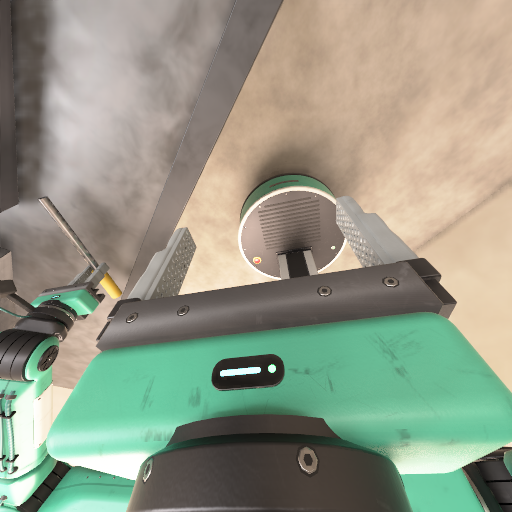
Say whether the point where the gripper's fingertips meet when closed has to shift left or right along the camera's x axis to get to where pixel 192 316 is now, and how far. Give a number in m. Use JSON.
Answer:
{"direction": "left", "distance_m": 0.026}

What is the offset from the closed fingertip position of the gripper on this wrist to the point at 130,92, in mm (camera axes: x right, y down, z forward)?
(-202, -234, 175)

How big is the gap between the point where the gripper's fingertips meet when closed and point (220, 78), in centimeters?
28.3

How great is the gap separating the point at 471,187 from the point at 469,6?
2.655ft

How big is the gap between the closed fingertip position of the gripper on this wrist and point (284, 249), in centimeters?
100.4

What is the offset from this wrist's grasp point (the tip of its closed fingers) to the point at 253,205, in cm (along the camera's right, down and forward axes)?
(-1.5, -21.3, 84.0)

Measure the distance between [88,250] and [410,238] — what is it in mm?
1711

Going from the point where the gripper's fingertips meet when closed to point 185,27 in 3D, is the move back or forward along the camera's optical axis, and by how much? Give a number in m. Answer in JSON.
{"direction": "forward", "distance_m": 0.131}

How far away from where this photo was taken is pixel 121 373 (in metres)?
0.062

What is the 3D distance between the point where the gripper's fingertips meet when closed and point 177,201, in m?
0.322

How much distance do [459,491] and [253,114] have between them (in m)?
1.262

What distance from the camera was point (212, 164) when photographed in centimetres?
114.5

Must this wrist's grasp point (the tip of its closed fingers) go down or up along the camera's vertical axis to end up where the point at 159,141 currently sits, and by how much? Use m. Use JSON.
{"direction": "up", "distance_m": 0.180}

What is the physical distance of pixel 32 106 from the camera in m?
0.349

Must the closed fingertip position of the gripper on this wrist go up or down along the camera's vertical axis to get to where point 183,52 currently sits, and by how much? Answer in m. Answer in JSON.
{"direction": "up", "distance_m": 0.270}

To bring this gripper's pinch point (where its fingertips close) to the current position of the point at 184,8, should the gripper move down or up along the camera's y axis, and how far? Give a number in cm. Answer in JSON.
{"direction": "up", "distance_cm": 30.4}

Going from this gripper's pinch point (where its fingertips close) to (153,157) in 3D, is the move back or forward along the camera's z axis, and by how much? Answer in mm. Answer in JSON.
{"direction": "forward", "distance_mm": 233}

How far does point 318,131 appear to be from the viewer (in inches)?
41.30

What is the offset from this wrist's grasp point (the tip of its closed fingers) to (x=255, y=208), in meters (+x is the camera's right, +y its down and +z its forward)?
(-0.006, -0.200, 0.847)

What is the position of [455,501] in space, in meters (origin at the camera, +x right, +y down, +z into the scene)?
(0.280, 0.345, 0.300)
